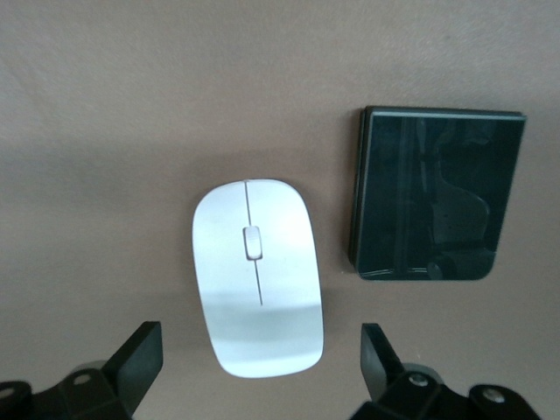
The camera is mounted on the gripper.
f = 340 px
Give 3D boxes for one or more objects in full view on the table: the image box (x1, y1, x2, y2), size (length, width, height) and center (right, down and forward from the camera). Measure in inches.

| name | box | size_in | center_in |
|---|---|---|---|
| white computer mouse | [192, 179, 324, 378] | [4.1, 2.2, 0.9] | [-0.4, 1.4, 6.7] |

